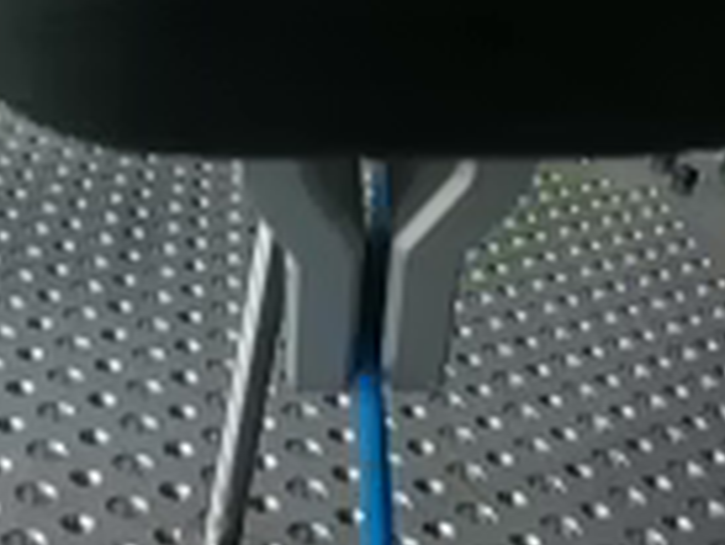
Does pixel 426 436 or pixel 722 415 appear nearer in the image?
pixel 426 436

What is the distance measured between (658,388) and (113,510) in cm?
18.5

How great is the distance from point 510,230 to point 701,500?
0.194 m

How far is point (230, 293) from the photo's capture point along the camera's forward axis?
0.475 metres

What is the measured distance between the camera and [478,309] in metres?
0.503

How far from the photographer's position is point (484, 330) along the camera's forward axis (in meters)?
0.488

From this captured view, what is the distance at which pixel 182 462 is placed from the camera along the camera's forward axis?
372 millimetres

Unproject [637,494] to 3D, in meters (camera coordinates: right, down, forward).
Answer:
(0.068, 0.055, 0.406)

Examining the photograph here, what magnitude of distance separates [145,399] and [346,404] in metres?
0.054

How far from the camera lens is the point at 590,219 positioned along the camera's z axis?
613 mm

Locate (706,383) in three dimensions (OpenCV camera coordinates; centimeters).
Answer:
(10.1, 3.3, 48.4)

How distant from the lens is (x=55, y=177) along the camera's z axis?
0.543 metres

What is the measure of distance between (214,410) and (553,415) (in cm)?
9.6

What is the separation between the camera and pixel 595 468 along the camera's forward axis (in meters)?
0.414

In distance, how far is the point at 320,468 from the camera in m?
0.384

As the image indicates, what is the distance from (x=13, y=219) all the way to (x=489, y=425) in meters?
0.168

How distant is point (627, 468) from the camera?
1.370ft

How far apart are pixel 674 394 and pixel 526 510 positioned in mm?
105

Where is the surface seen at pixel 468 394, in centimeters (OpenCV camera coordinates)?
(2.9, 3.3, 44.1)
